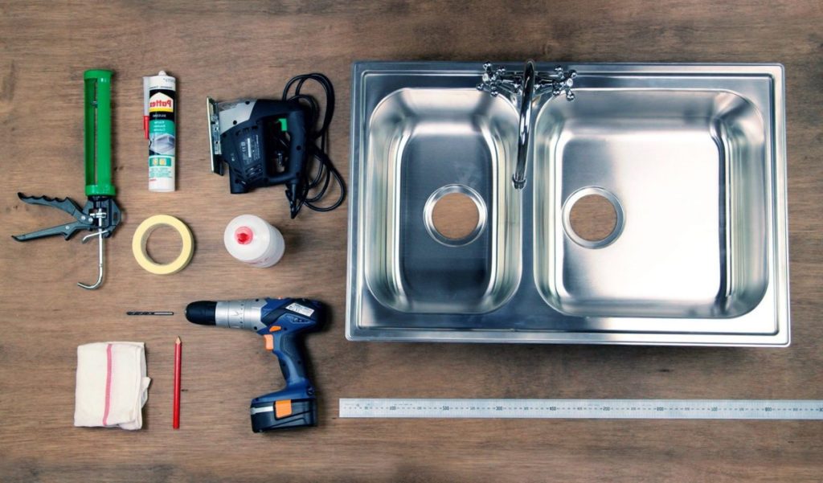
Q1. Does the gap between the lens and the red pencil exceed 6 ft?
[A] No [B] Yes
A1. [A]

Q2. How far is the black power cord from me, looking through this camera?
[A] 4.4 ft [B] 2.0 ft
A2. [A]

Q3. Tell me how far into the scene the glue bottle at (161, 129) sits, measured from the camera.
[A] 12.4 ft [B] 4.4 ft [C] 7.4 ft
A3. [B]

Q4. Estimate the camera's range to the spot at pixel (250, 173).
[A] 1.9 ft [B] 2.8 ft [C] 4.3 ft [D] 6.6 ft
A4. [C]

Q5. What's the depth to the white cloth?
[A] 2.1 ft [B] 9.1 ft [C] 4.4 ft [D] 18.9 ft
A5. [C]

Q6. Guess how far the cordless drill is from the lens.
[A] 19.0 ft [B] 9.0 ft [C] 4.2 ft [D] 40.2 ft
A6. [C]

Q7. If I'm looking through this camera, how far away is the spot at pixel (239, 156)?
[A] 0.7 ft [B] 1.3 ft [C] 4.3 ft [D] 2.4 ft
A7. [C]

